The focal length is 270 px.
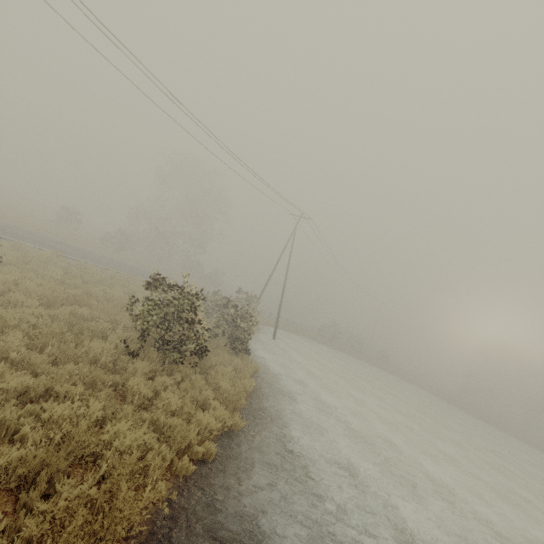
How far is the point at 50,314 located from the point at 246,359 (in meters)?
7.63

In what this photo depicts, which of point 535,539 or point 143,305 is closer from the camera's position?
point 143,305

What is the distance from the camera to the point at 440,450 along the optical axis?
1533 centimetres

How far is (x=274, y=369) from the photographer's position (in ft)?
50.3

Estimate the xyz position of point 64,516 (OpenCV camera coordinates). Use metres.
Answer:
(-2.53, 2.98, 3.31)

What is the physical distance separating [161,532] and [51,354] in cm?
490

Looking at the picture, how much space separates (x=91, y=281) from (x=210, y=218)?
28660 mm

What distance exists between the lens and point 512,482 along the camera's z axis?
15633 mm

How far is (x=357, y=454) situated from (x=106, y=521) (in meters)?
8.74

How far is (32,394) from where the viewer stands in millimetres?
4992

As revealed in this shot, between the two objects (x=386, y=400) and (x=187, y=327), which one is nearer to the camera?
(x=187, y=327)

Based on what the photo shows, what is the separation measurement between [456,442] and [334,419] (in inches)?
530

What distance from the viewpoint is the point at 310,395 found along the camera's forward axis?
541 inches

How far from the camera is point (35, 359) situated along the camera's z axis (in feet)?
19.0

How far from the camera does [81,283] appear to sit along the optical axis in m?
13.7

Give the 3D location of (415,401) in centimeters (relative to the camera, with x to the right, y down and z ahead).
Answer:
(1467, 1328, 2786)

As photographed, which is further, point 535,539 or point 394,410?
point 394,410

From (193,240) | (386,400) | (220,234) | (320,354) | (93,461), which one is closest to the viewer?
(93,461)

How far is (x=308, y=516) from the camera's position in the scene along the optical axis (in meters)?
5.66

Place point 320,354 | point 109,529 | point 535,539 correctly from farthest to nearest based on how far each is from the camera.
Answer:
point 320,354
point 535,539
point 109,529
